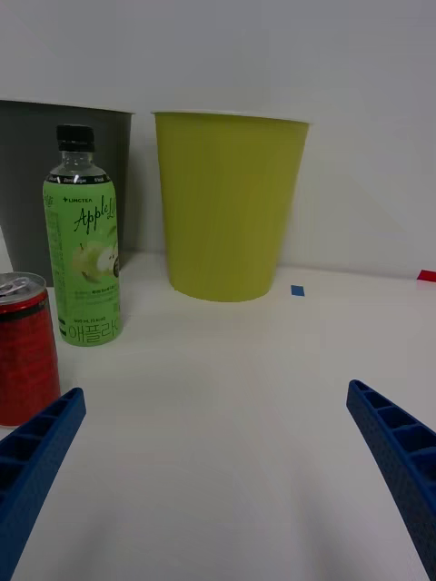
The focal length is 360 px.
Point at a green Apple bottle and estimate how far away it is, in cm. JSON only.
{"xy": [81, 209], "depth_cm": 30.5}
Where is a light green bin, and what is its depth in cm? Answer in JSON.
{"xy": [226, 201], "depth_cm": 42.2}
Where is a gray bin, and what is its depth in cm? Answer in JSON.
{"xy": [27, 140], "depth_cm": 39.5}
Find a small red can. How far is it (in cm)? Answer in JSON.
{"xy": [29, 376], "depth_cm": 24.6}
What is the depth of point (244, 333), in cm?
41.4
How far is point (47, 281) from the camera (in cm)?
48.3
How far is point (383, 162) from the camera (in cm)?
55.1
